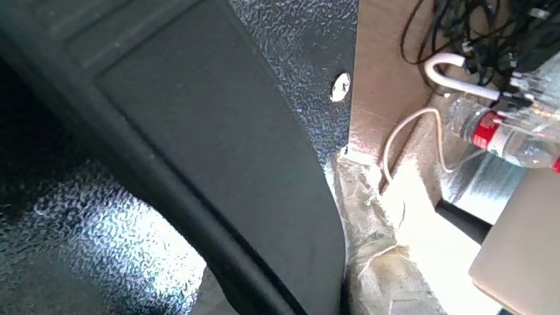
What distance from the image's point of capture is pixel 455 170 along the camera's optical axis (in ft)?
3.15

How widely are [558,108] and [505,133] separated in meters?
0.12

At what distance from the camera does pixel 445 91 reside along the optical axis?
78.4 cm

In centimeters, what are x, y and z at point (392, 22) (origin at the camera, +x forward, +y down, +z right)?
(64.4, -18.3, 15.3)

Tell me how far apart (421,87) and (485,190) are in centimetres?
41.1

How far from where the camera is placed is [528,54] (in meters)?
0.81

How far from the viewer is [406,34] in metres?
0.68

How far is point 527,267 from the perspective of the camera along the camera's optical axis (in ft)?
2.63

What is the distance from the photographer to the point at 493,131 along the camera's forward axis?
767 millimetres

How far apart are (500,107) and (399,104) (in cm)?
14.7

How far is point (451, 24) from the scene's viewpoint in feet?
2.33

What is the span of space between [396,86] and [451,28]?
119 mm

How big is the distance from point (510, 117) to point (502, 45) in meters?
0.18

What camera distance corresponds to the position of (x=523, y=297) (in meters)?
0.79

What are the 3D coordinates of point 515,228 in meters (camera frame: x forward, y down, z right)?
(0.824, 0.130, 0.423)

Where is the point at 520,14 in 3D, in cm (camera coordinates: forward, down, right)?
(78.0, -23.3, 39.4)

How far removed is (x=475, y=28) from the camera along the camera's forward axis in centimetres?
75.9

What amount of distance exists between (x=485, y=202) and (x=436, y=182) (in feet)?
0.63
